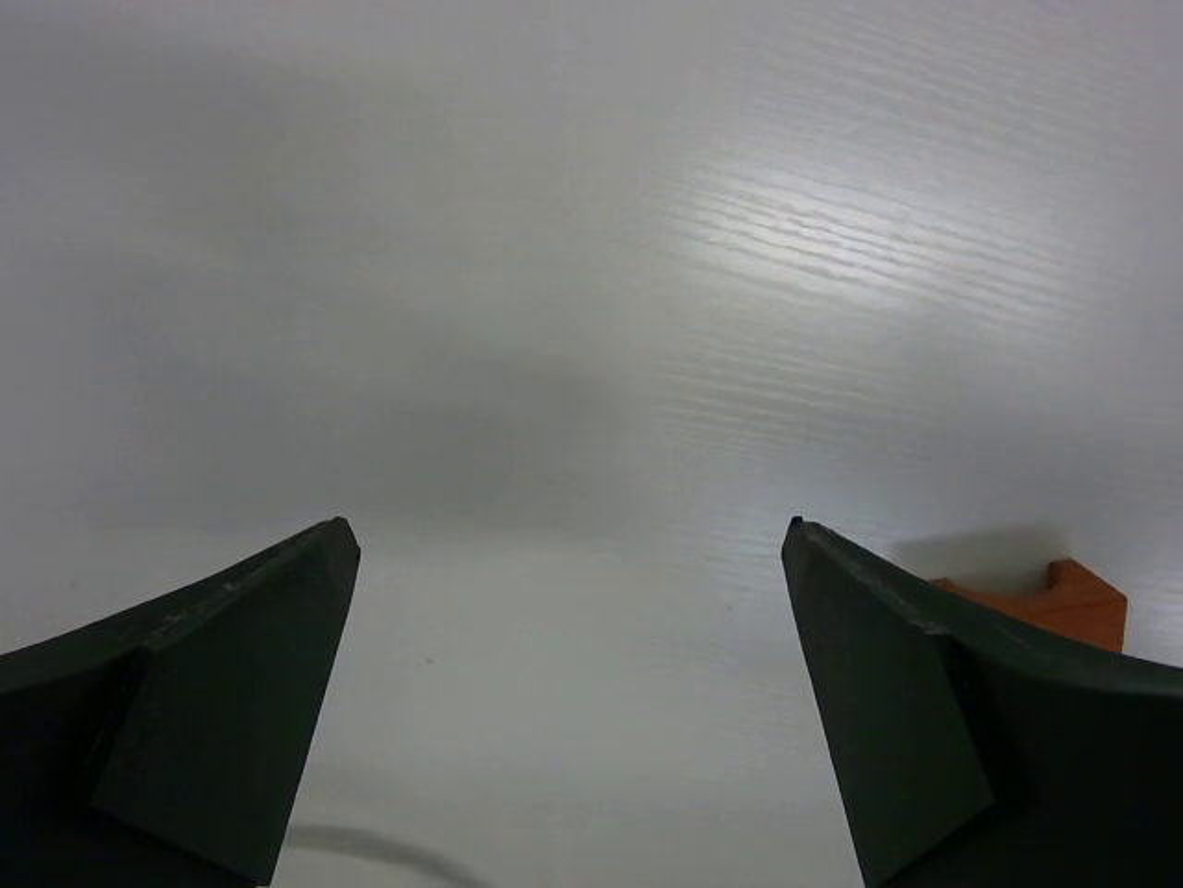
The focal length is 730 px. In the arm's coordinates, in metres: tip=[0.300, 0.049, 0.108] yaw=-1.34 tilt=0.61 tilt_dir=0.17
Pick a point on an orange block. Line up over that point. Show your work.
Orange block: at (1082, 609)
Spot straight below the gripper: (563, 423)
Offset right in the image ≈ 0.178 m
Offset up in the image ≈ -0.064 m
Image right, in the arm's axes = (cos(yaw), sin(yaw)) = (cos(-1.34), sin(-1.34)) = (0.229, -0.973)
Image up, in the arm's axes = (-sin(yaw), cos(yaw)) = (0.973, 0.229)
Move = offset right · image right + offset up · image up = 0.178 · (0.229, -0.973) + (-0.064) · (0.973, 0.229) = (-0.022, -0.188) m
New position = tip + move = (0.300, 0.049) + (-0.022, -0.188) = (0.278, -0.139) m
Length of the move = √((-0.022)² + (-0.188)²) = 0.189 m
Already lined up (within 0.02 m)? 0.189 ≥ 0.02, so no
